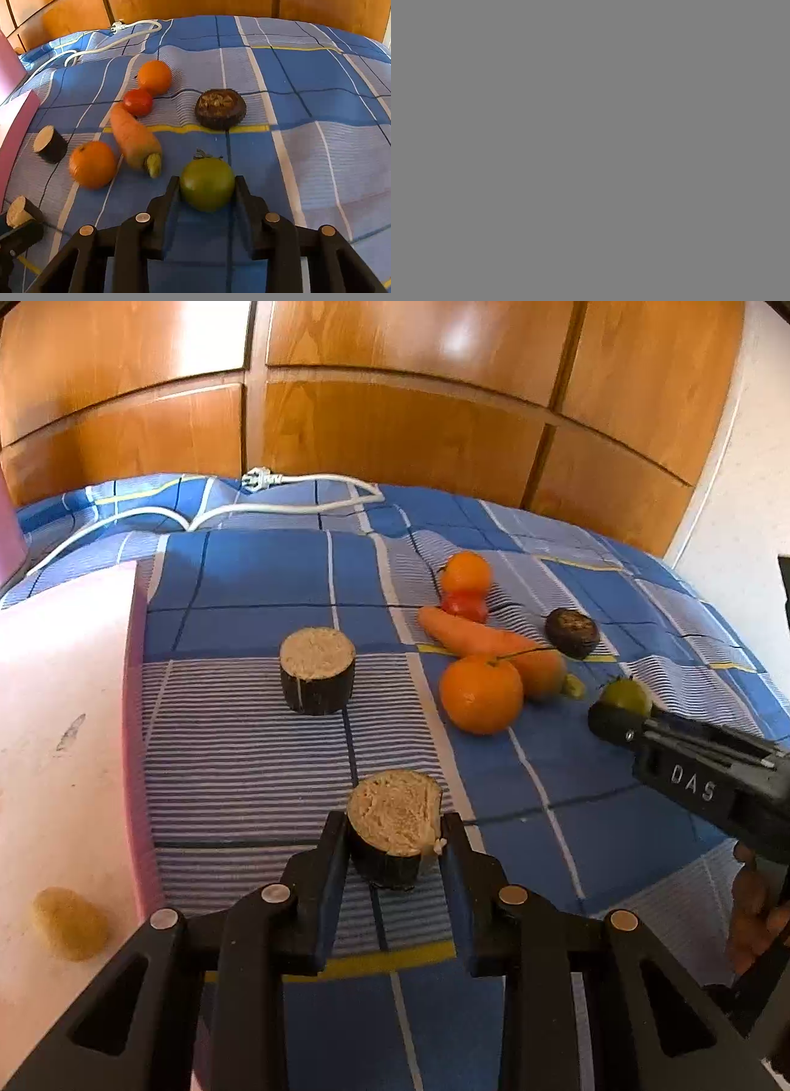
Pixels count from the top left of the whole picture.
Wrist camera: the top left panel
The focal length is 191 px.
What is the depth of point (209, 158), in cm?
11.9
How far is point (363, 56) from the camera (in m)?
0.240
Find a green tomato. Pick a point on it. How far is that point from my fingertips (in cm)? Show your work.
Where the fingertips would meet: at (208, 182), depth: about 12.9 cm
Green tomato: at (207, 184), depth: about 10.5 cm
Forward = object depth - fingertip depth = 10.5 - 12.9 = -2.4 cm
Right of the fingertips: about -0.1 cm
Down from the fingertips: about -0.6 cm
Distance = sqrt(forward^2 + right^2 + down^2) = sqrt((-2.4)^2 + (-0.1)^2 + (-0.6)^2) = 2.5 cm
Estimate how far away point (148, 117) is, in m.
0.181
